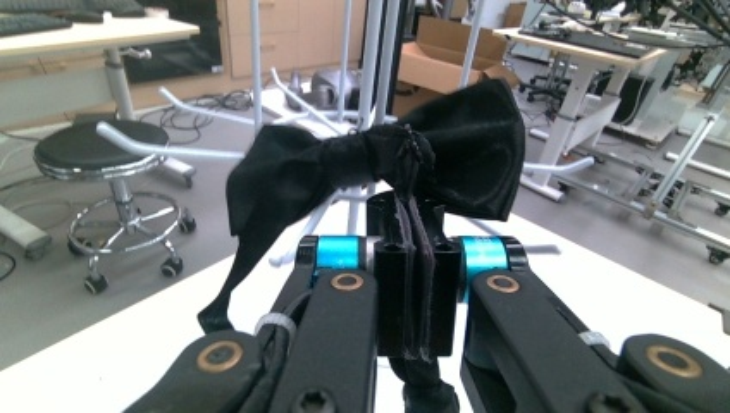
(1) Compute the depth of the stool in camera coordinates.
Solution: Roughly 0.94 m.
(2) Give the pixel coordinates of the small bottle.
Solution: Small bottle not visible.
